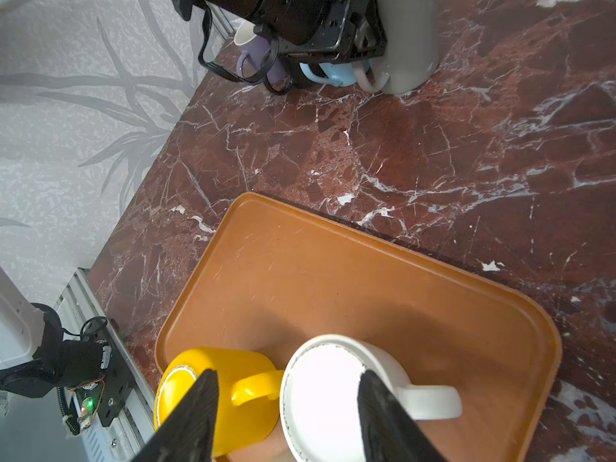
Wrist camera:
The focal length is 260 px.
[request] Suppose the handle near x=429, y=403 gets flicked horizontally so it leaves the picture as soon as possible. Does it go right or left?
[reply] right
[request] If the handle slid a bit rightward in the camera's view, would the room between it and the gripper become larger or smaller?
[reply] larger
